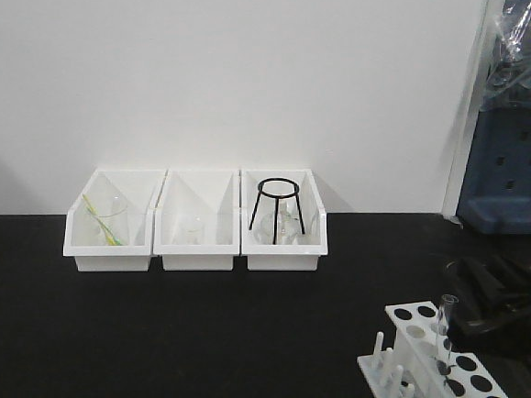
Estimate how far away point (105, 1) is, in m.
0.853
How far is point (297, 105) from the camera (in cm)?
92.8
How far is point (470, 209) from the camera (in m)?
0.971
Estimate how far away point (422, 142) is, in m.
0.977
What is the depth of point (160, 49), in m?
0.884
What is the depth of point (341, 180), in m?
0.995
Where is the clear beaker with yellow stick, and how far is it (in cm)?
(112, 220), 98.5 cm
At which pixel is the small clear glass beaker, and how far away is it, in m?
(193, 226), 0.969 m
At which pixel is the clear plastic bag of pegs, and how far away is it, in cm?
(508, 85), 82.2 cm
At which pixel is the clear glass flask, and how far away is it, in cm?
(288, 234), 91.1 cm
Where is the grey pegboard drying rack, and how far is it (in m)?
(495, 196), 0.985 m
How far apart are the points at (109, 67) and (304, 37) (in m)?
0.389
